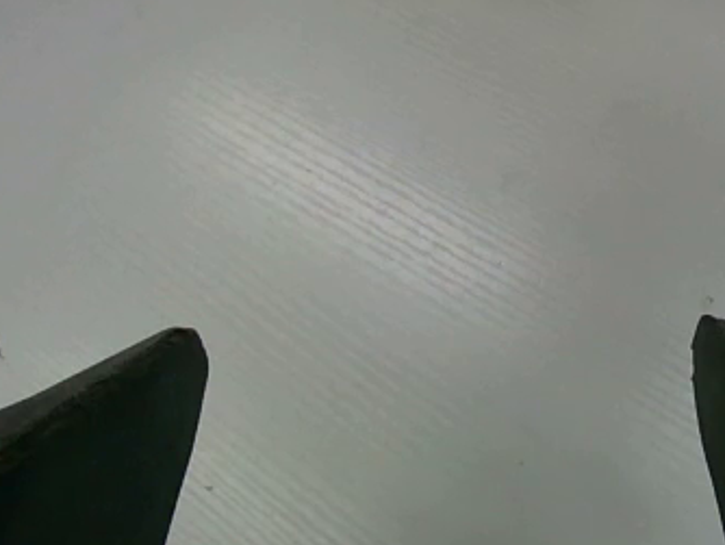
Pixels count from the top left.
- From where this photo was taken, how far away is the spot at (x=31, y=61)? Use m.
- Around 0.407 m
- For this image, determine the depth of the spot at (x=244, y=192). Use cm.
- Around 36.4 cm
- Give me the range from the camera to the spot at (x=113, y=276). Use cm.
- Around 37.3 cm
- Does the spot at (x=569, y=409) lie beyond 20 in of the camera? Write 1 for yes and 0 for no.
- 0
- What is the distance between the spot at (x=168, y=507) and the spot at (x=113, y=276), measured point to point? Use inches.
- Around 9.8 in
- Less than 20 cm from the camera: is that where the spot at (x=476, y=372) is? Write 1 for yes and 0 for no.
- 0
